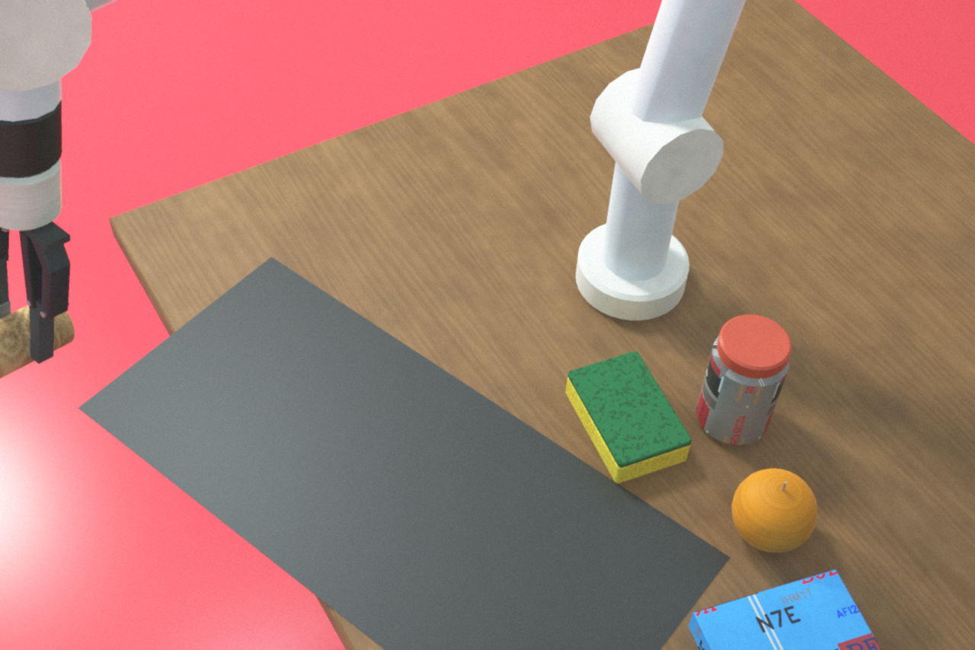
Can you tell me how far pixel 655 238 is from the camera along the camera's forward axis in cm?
110.4

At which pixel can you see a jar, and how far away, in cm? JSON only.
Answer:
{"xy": [743, 379], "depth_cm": 100.0}

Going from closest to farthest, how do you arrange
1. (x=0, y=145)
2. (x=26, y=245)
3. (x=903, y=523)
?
(x=0, y=145)
(x=26, y=245)
(x=903, y=523)

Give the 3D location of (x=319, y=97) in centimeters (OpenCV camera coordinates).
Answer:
(-32.9, -44.7, 240.7)

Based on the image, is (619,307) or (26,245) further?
(619,307)

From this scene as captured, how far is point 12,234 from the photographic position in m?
2.14

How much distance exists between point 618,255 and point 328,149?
1.173ft

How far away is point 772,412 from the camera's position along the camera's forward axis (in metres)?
1.05

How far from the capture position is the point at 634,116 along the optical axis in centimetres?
101.7

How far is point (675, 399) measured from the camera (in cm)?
110.0

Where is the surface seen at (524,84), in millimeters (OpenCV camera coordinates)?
(42, -271, 1380)

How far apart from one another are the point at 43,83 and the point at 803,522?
63.6cm

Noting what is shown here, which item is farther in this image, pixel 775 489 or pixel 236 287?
pixel 236 287

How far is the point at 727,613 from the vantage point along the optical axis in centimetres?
93.8

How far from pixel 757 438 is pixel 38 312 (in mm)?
595

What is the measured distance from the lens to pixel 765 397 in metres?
1.01

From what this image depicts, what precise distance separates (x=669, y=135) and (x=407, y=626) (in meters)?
0.44

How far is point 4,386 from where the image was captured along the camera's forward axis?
193.0 cm
